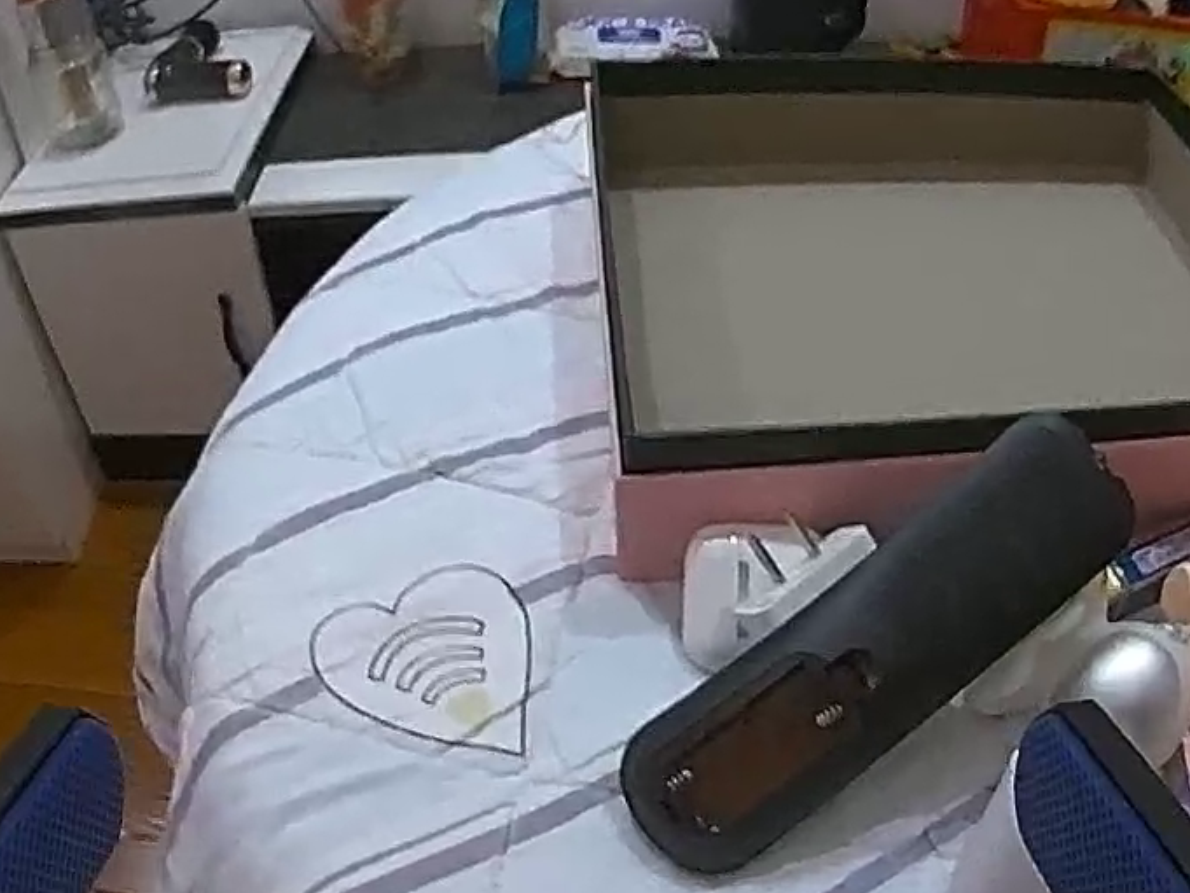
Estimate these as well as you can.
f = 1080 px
Suppose a gust pushed the heart drawing @ [434, 668] rightward in the camera's view. Would that bring it nearer to the silver ball @ [1143, 675] side to side? Answer in JSON. Answer: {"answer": "yes"}
Which way, left or right in the camera's view, would the silver ball @ [1143, 675] move if kicked on the side turned away from the heart drawing @ [434, 668]? Answer in JSON. Answer: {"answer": "left"}
After a pan to centre the box @ [862, 266] that stops halfway, on which side of centre does the box @ [862, 266] remain, right or left? Answer in JSON. Answer: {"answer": "right"}
